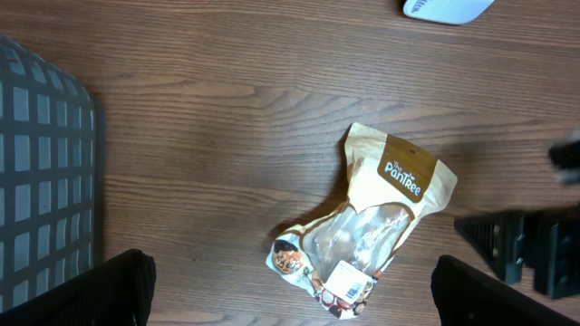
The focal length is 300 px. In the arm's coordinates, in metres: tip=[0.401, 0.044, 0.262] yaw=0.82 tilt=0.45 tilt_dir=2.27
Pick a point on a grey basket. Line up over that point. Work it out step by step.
Grey basket: at (51, 157)
Spot straight below the gripper: (278, 189)
Offset right in the picture ≈ -0.188 m
Offset up in the picture ≈ 0.036 m
Picture right, in the arm's axes = (cos(yaw), sin(yaw)) = (cos(0.82), sin(0.82)) = (0.682, 0.731)
Picture up, in the arm's axes = (-sin(yaw), cos(yaw)) = (-0.731, 0.682)
Move = offset right · picture right + offset up · picture up = -0.188 · (0.682, 0.731) + 0.036 · (-0.731, 0.682) = (-0.155, -0.113) m
Goal = tip + move = (0.401, 0.044) + (-0.155, -0.113) = (0.246, -0.069) m
Distance to move = √((-0.155)² + (-0.113)²) = 0.192 m
Already lined up (within 0.02 m)? 0.192 ≥ 0.02, so no
